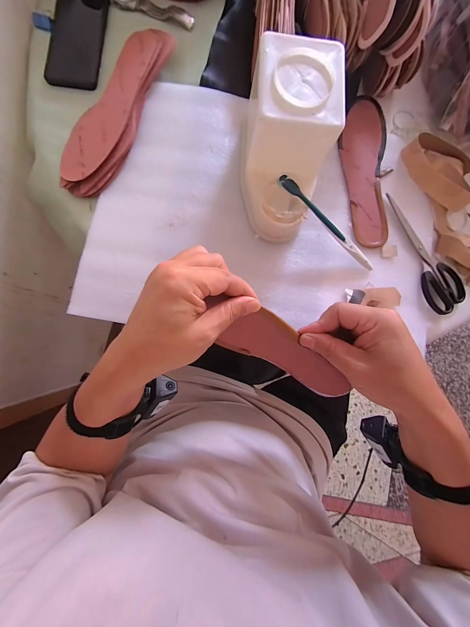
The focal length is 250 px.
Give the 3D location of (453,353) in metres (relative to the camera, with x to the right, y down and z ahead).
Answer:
(0.982, 0.181, 1.119)

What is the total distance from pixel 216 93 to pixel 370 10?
0.227 metres

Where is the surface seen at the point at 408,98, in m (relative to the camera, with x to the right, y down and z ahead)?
(0.293, -0.363, 0.421)

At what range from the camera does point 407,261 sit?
1.253ft

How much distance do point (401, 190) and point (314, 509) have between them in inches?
19.05

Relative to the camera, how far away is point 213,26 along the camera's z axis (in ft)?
1.343

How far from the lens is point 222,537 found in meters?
0.285

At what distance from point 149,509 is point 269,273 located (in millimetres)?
320

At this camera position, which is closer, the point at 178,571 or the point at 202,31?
the point at 178,571

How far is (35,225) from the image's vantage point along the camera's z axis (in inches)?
19.05

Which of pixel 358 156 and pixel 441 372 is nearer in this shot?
pixel 358 156

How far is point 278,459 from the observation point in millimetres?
352

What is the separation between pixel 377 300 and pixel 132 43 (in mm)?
525

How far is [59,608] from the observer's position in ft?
0.585

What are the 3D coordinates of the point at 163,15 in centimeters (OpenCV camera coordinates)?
(-11.6, -48.2, 40.3)

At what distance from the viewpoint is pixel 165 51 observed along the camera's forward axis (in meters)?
0.372

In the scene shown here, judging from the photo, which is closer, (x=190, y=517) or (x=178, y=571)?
(x=178, y=571)

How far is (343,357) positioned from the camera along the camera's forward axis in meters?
0.239

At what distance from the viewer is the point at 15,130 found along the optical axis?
1.345ft

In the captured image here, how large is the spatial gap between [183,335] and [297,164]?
0.257 meters

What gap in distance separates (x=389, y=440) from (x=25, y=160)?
71.3cm

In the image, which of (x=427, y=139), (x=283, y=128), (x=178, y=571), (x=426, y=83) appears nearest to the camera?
(x=178, y=571)

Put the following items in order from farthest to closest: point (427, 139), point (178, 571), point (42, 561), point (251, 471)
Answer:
point (427, 139), point (251, 471), point (178, 571), point (42, 561)
